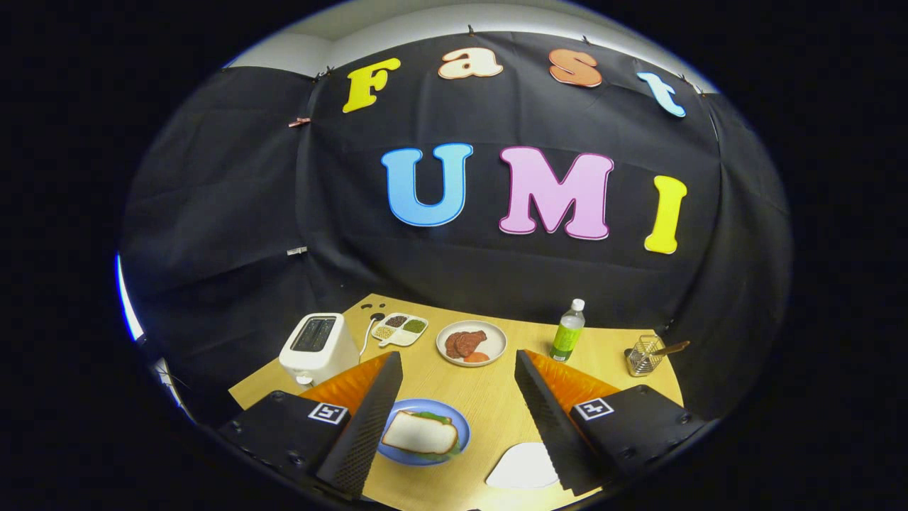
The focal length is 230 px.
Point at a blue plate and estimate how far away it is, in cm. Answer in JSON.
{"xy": [459, 424], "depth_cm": 35.1}
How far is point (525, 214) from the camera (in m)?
0.684
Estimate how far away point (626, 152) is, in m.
0.506
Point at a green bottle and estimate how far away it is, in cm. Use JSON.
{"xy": [567, 331], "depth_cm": 50.0}
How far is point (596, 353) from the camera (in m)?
0.547
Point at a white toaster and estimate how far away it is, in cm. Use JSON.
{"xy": [317, 346], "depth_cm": 38.3}
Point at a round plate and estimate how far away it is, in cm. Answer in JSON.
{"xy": [490, 339], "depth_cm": 64.9}
